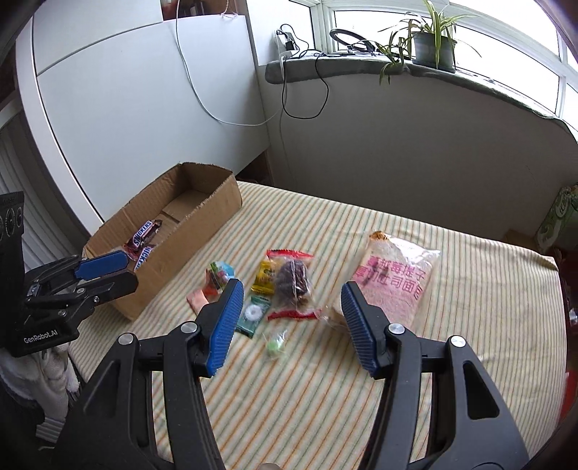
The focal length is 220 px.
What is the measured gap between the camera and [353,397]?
15.0cm

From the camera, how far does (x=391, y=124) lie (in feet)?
1.748

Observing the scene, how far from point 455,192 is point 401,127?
269mm

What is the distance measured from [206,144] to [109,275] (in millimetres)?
506

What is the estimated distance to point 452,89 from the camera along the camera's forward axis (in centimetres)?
37.3

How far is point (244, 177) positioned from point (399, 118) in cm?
61.9

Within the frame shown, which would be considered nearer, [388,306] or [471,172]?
[388,306]

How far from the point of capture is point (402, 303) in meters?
0.172

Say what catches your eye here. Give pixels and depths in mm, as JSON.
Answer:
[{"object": "brown cake packet", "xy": [293, 282], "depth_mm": 221}, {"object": "bread bag", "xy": [394, 282], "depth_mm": 187}, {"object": "small green candy", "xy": [276, 344], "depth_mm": 199}]

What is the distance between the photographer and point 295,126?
0.686 metres

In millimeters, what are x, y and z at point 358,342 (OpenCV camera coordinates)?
(28, 47, 79)

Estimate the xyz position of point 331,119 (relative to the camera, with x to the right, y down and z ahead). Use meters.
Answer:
(0.126, -0.331, 0.614)

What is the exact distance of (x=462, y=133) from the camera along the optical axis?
0.431 metres

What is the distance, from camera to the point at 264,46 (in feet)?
1.879

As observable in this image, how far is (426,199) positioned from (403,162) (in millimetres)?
152

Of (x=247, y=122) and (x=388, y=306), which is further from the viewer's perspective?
(x=247, y=122)

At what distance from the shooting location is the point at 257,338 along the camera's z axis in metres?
0.207

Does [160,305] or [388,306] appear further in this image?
[160,305]
